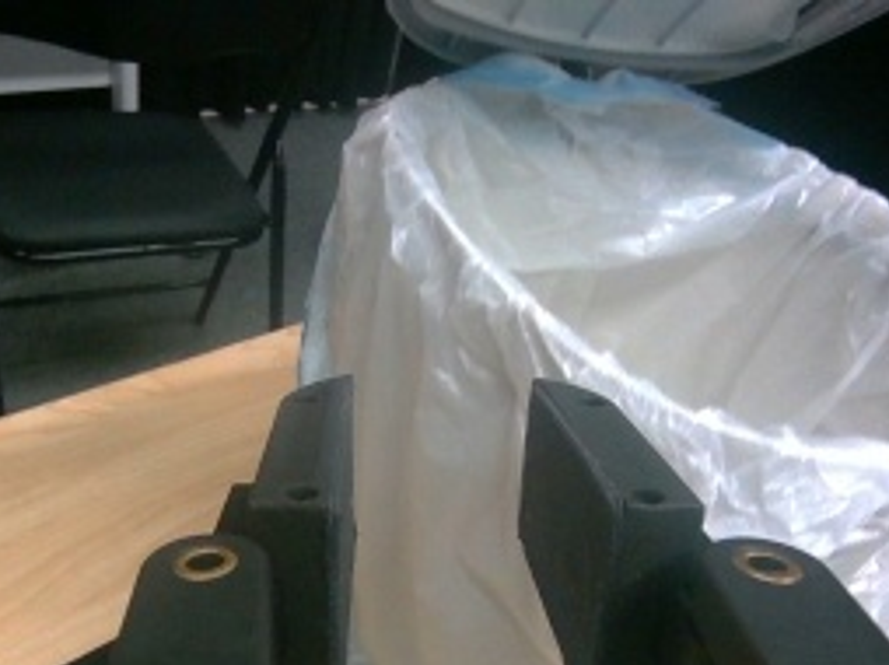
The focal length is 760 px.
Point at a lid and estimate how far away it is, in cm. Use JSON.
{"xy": [677, 40], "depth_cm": 28.7}
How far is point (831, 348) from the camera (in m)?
0.28
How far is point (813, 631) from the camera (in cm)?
6.2
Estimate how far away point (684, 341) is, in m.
0.33
